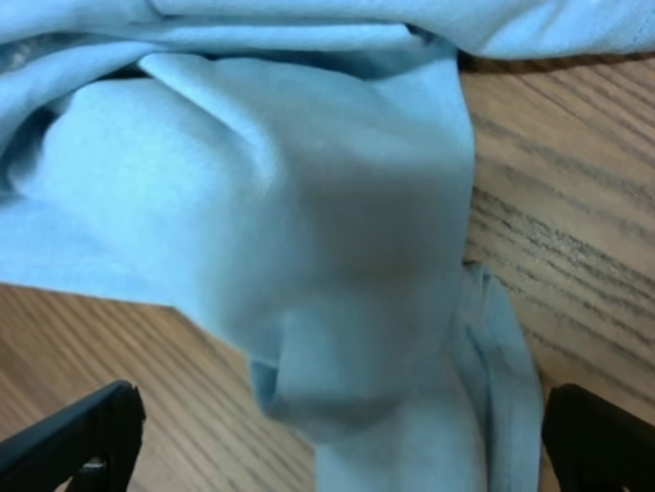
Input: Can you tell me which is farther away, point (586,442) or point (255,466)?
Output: point (255,466)
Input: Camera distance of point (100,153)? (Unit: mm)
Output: approximately 128 mm
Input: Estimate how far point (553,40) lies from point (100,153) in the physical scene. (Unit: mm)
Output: approximately 135 mm
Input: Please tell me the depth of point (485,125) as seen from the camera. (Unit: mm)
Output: approximately 142 mm
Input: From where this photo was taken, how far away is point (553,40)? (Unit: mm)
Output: approximately 126 mm
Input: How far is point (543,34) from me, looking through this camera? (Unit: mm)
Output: approximately 125 mm
